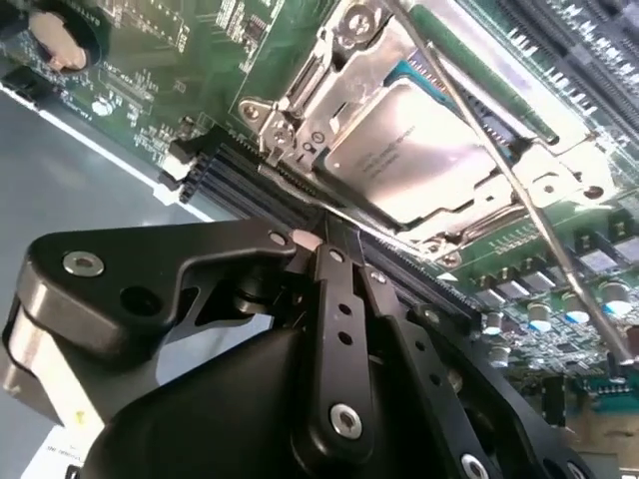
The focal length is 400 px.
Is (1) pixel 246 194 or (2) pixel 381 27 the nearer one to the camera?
(2) pixel 381 27

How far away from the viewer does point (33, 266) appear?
2.53 inches

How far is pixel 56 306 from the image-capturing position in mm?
64

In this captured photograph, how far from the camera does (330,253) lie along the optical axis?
0.411ft

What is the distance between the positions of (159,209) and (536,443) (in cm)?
15.8

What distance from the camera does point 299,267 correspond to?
11.6cm

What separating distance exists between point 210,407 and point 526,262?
0.411 feet

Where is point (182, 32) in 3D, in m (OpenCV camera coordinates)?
(-0.042, -0.064, 0.121)

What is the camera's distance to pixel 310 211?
0.16m

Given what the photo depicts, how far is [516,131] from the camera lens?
0.344 ft

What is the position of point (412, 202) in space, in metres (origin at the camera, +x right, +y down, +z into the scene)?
(0.032, -0.012, 0.132)

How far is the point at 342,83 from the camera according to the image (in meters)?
0.11

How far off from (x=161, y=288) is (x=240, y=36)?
8.0 centimetres

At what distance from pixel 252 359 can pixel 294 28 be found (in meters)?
0.09

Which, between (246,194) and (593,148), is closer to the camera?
(593,148)

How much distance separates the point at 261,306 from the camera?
0.11 meters

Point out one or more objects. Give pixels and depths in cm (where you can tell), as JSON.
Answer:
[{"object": "cpu", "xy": [419, 150], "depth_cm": 11.5}, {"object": "locking lever", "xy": [519, 191]}]
